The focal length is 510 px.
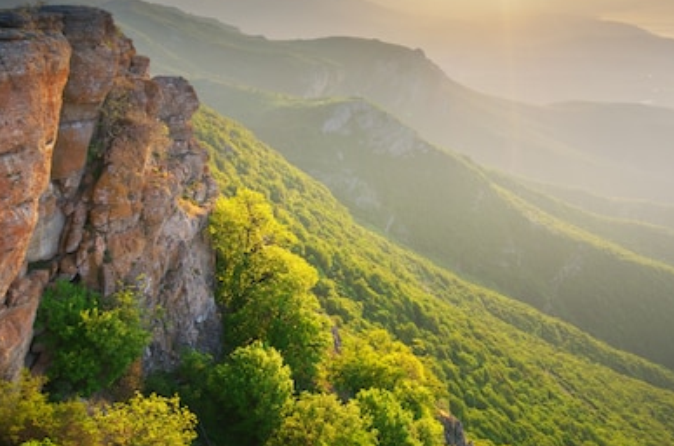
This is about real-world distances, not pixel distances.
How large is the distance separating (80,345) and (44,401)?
12.6 ft

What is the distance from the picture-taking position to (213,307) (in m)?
44.4

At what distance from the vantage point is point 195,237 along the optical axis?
4419 cm

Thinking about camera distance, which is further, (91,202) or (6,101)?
(91,202)

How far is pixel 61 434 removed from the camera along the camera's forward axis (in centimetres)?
2616

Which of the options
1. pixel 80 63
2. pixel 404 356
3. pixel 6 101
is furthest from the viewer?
pixel 404 356

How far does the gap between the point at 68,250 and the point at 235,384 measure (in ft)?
44.7

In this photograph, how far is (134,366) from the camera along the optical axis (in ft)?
113

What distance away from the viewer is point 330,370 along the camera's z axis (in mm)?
49014

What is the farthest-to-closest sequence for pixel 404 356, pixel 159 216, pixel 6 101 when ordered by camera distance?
pixel 404 356 > pixel 159 216 > pixel 6 101

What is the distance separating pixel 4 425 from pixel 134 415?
18.1 feet

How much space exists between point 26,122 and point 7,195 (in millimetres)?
3623

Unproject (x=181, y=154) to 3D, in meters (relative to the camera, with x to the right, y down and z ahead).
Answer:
(-14.05, -6.36, 47.58)

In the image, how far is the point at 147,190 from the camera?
37049 millimetres

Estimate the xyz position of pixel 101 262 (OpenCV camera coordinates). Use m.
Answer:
(-14.60, 2.37, 33.33)

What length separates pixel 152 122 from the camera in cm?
3688

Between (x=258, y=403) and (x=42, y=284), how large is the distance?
1554cm

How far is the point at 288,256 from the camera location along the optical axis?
47.4m

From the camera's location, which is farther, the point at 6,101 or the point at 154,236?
the point at 154,236

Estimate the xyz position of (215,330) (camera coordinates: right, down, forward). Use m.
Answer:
(-10.00, 8.79, 43.86)

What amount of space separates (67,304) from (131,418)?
7741mm

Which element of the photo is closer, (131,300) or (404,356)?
(131,300)

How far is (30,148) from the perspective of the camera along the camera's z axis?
26000 millimetres
